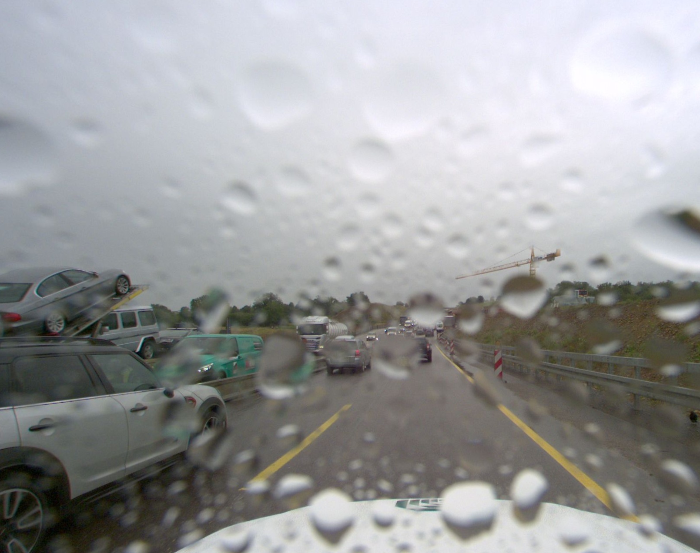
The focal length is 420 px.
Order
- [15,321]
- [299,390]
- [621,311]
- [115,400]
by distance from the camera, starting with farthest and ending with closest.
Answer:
[621,311], [299,390], [15,321], [115,400]

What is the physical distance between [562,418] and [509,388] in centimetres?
503

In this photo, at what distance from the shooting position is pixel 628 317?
77.2 feet

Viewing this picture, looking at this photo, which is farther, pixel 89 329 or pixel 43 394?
pixel 89 329

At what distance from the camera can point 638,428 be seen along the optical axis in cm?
613

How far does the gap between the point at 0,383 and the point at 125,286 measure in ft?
42.3

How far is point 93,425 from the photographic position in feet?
12.5

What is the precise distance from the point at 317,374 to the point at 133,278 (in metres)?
7.83

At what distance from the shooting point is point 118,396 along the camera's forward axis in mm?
4241

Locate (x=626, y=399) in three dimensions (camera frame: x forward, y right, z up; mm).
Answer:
(9407, 7054, -3030)

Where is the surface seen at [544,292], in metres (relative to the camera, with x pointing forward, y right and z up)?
(13.73, 6.78, -0.51)

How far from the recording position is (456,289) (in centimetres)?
1478

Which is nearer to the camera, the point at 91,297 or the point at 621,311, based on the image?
the point at 91,297

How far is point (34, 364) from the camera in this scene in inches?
136

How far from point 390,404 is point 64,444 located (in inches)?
287

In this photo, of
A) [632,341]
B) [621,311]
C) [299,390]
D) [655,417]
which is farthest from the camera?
[621,311]

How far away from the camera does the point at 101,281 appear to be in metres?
14.2

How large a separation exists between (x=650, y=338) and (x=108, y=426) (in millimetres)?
22590

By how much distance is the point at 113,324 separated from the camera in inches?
542

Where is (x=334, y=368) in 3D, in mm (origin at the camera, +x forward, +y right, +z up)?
(18911, -560, -4076)

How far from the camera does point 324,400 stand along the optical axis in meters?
11.0

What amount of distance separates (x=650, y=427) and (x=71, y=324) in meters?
14.2
